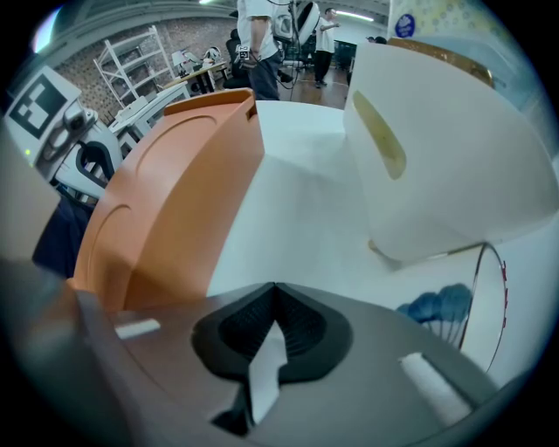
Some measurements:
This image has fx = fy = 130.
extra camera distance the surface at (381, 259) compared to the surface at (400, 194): 40 mm
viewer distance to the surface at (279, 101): 234 mm
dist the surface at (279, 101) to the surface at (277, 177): 227 mm
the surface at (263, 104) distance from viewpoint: 230 mm
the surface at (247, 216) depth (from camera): 137 mm
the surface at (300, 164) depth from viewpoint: 159 mm
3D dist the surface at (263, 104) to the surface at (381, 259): 344 mm
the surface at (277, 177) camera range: 153 mm
